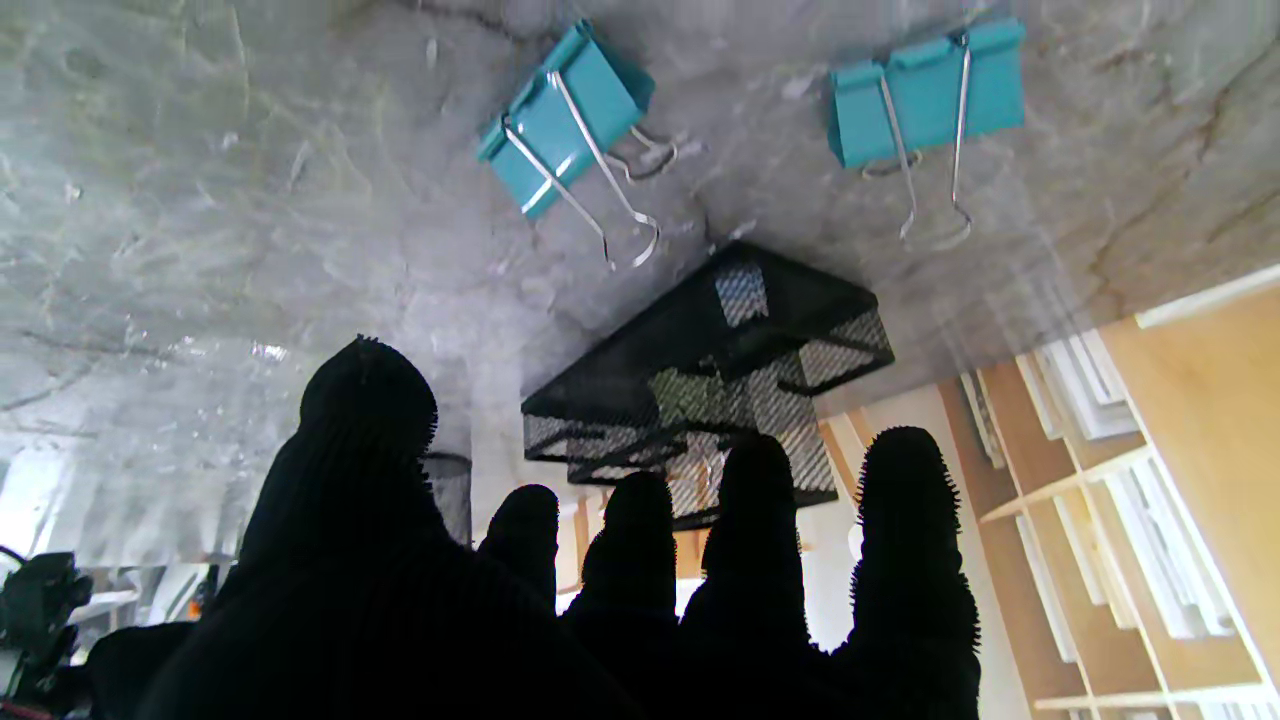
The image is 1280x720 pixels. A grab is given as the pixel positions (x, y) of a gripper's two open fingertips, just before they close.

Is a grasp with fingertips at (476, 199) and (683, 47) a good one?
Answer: Yes

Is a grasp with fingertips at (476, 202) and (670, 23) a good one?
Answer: Yes

